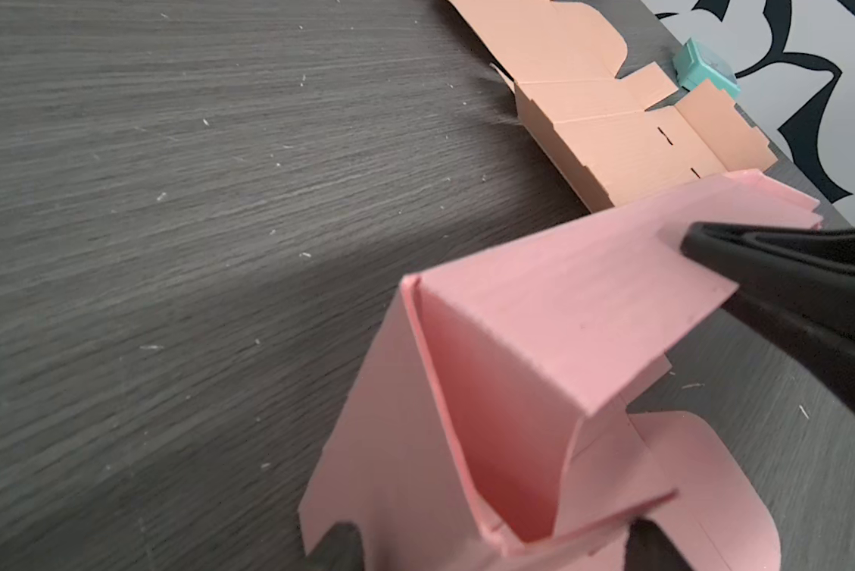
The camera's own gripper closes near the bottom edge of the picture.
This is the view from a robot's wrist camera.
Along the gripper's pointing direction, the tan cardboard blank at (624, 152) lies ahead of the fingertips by 13in.
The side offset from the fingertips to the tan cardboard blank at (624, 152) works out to 4in right.
